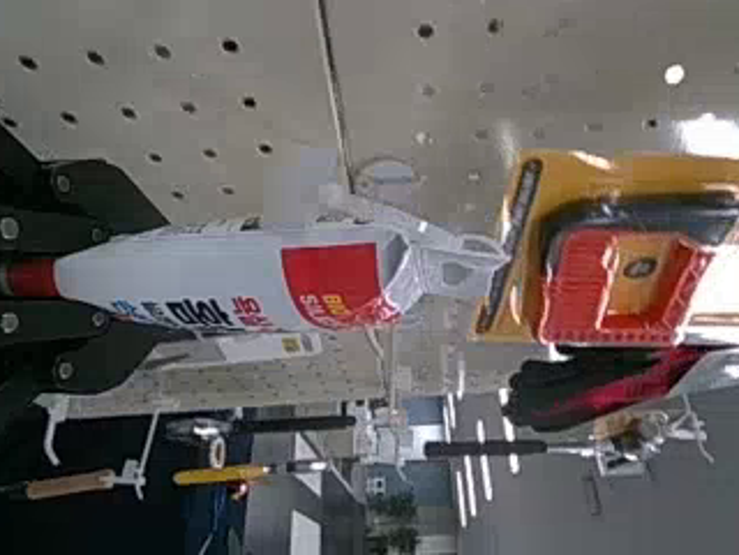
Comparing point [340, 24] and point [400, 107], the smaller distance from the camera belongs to point [340, 24].
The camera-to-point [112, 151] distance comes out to 0.260 m.
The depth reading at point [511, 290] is 0.234 m.
